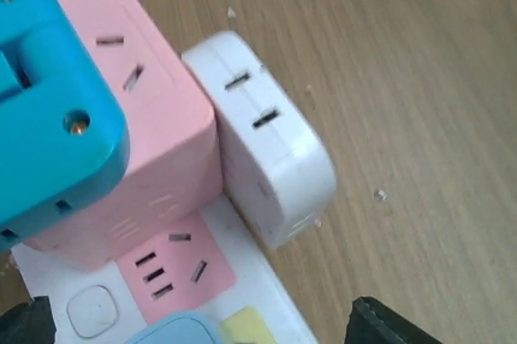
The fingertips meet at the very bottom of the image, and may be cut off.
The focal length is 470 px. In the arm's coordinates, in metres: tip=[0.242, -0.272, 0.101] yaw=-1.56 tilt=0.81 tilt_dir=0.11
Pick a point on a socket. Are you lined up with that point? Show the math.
Socket: pixel (176, 271)
Where the gripper would land if it went straight down: (207, 332)
Gap right in the image: about -0.015 m
Gap up in the image: about 0.020 m
Image right, in the arm's axes = (cos(yaw), sin(yaw)) = (cos(-1.56), sin(-1.56)) = (0.011, -1.000)
Image up, in the arm's axes = (-sin(yaw), cos(yaw)) = (1.000, 0.011)
Move = gap right * image right + gap up * image up = -0.015 * (0.011, -1.000) + 0.020 * (1.000, 0.011) = (0.020, 0.015) m
New position = tip + move = (0.242, -0.272) + (0.020, 0.015) = (0.262, -0.257) m
Length of the move = sqrt(0.020^2 + 0.015^2) = 0.025 m
Lined up (within 0.02 m)? 0.025 >= 0.02, so no
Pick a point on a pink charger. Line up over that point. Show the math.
Pink charger: pixel (173, 175)
Where the gripper would land if it went straight down: (207, 332)
Gap right in the image: about -0.009 m
Gap up in the image: about 0.040 m
Image right, in the arm's axes = (cos(yaw), sin(yaw)) = (cos(-1.56), sin(-1.56)) = (0.011, -1.000)
Image up, in the arm's axes = (-sin(yaw), cos(yaw)) = (1.000, 0.011)
Move = gap right * image right + gap up * image up = -0.009 * (0.011, -1.000) + 0.040 * (1.000, 0.011) = (0.040, 0.009) m
New position = tip + move = (0.242, -0.272) + (0.040, 0.009) = (0.282, -0.263) m
Length of the move = sqrt(0.040^2 + 0.009^2) = 0.041 m
Lined up to begin with (within 0.02 m)? 0.041 >= 0.02, so no
